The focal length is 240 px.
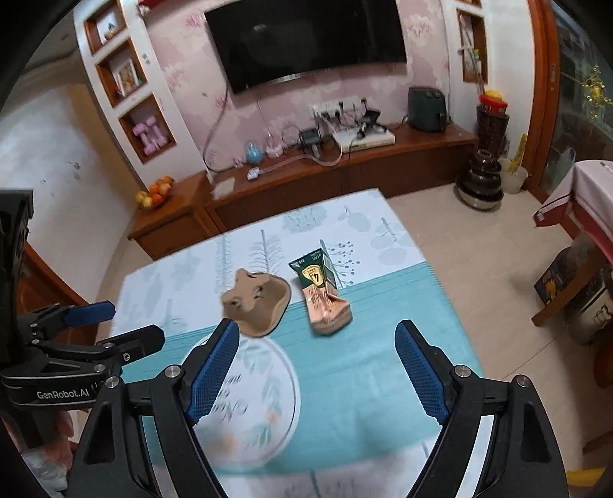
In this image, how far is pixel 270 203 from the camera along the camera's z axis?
1266mm

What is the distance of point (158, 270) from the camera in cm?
46.6

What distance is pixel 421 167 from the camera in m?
1.291

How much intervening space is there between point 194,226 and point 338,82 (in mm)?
1230

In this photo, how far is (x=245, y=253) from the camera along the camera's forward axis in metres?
0.434

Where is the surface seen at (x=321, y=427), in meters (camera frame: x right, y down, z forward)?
(0.006, 0.193, 0.230)

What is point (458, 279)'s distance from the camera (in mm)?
1021

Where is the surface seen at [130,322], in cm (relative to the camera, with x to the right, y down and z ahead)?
(-41.0, 12.8, 38.7)

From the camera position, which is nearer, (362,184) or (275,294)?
(275,294)

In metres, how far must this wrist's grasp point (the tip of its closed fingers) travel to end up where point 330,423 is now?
0.183

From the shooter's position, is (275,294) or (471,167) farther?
(471,167)

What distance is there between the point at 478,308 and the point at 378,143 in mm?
1022

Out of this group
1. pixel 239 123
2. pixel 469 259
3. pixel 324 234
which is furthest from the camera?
pixel 239 123

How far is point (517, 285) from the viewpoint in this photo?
35.65 inches

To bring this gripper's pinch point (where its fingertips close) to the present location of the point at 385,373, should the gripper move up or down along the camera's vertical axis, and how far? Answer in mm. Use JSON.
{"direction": "down", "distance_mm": 97}

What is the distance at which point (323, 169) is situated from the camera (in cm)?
117.7

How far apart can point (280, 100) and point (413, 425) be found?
5.157ft

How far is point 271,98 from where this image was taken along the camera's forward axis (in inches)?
45.60

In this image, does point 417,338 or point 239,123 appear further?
point 239,123

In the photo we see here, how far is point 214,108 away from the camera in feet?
3.630

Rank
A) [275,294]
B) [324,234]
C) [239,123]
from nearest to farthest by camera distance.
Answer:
[275,294] → [324,234] → [239,123]

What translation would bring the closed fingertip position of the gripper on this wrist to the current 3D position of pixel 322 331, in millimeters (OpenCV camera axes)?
(6, 49, 163)

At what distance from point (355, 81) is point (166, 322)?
63.09 inches

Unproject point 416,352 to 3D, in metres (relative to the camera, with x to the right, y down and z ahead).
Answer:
(0.043, 0.038, 0.089)

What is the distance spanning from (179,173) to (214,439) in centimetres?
150.0

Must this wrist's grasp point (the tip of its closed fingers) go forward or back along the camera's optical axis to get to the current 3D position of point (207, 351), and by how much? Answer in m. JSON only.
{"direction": "back", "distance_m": 0.043}

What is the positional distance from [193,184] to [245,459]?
4.338 ft
